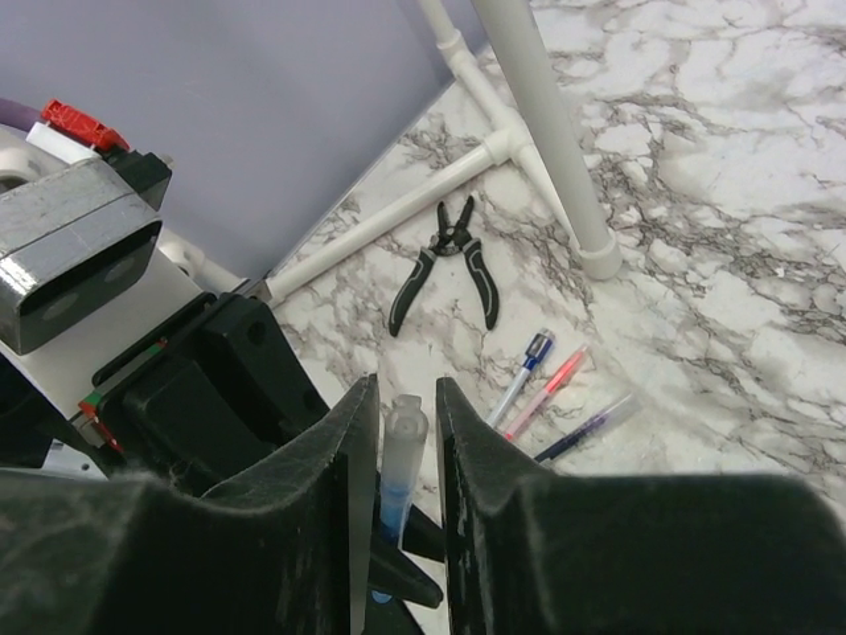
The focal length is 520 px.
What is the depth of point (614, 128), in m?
0.53
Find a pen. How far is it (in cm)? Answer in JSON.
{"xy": [542, 343], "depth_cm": 45.4}
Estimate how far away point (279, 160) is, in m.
0.65
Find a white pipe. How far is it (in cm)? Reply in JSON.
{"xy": [509, 25], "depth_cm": 25.6}
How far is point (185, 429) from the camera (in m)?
0.15
